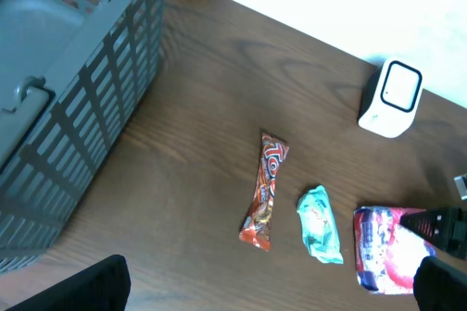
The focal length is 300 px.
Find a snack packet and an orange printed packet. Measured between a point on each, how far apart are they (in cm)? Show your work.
Snack packet: pixel (392, 249), depth ≈ 45.7 cm
Orange printed packet: pixel (254, 234), depth ≈ 45.2 cm
Gap in the image plane ≈ 21.1 cm
Depth gap = 45.7 - 45.2 = 0.5 cm
Total distance = √(gap in the image plane² + depth gap²) = √(21.1² + 0.5²) = 21.1 cm
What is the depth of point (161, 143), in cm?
47.1
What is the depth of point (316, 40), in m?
0.629
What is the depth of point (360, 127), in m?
0.589
